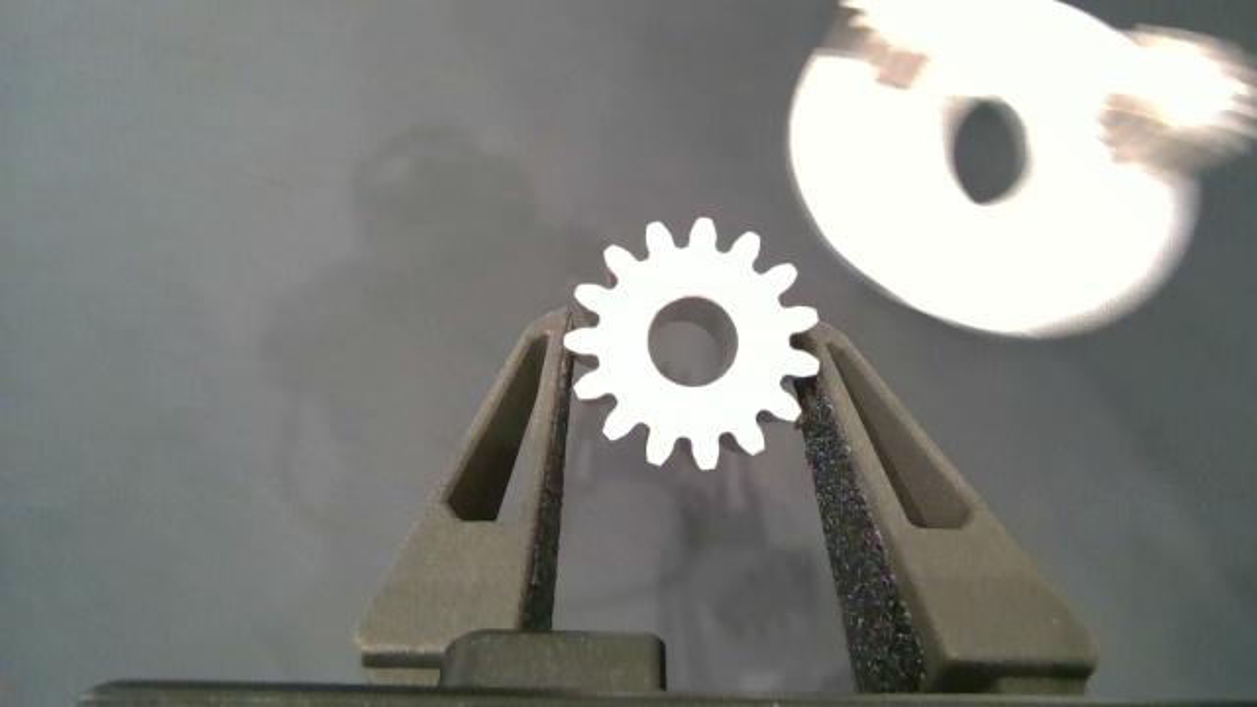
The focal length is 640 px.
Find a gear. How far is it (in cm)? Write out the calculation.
Pixel: (692, 277)
Edge pixels: (568, 349), (788, 340)
Span in pixels = sqrt((788 - 568)^2 + (349 - 340)^2) = 220 px
True span ≈ 3.6 cm
Distance = focal length * true span / span in pixels = 640 * 3.6 / 220 = 10.5 cm
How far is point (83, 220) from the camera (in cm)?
23.5
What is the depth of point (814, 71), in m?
0.26
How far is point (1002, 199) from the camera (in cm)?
25.0
